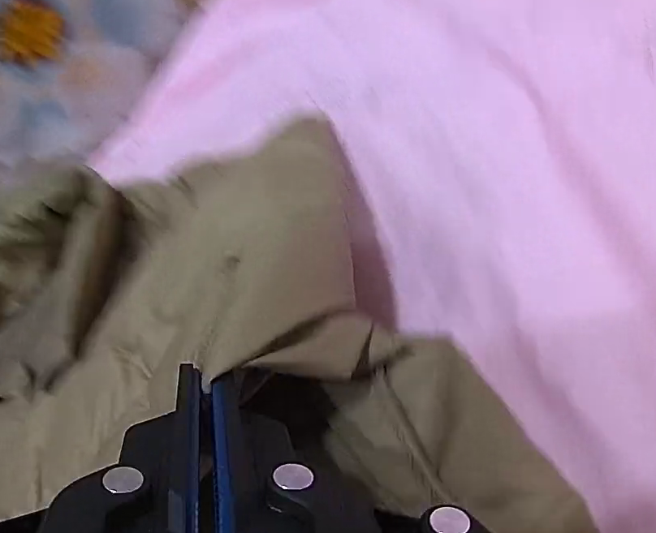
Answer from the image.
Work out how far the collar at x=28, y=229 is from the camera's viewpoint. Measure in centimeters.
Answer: 26.7 centimetres, roughly.
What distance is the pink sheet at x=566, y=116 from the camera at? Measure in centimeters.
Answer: Close to 15.5 centimetres.
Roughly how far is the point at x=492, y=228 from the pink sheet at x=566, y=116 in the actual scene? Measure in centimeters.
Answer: They're about 5.0 centimetres apart.
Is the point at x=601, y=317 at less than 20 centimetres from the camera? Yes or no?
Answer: Yes.
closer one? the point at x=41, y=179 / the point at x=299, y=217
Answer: Should be the point at x=299, y=217.
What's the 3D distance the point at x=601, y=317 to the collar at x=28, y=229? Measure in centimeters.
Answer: Approximately 29.7 centimetres.
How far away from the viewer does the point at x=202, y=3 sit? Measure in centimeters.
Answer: The point at x=202, y=3 sits about 37.8 centimetres away.
